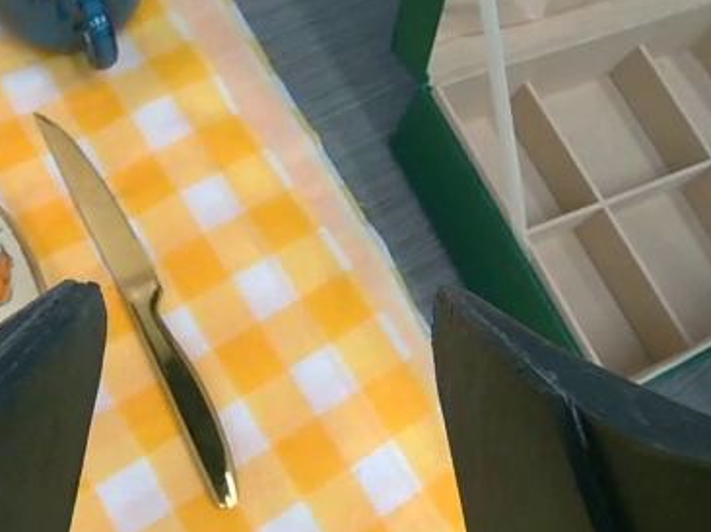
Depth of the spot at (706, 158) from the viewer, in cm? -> It's 43.5 centimetres away.
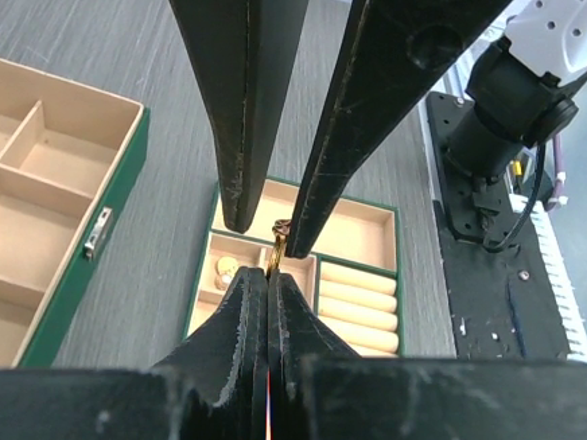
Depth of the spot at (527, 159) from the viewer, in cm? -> It's 55.9 centimetres away.
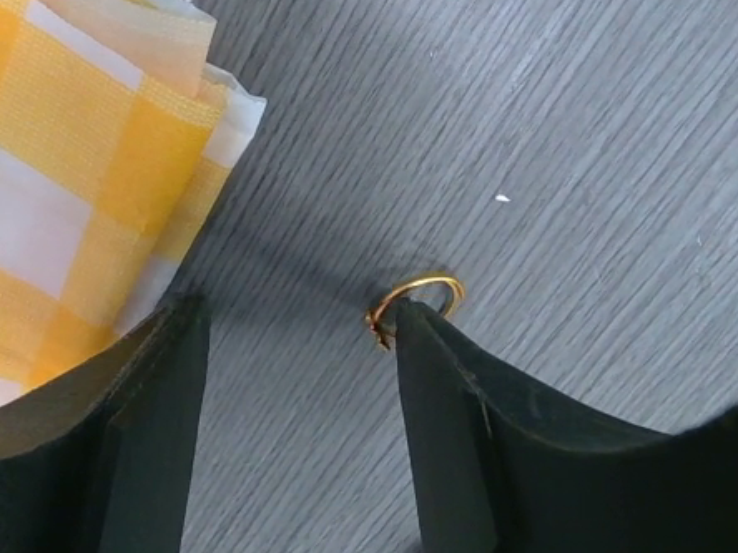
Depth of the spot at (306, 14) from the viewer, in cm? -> It's 12.3 centimetres away.
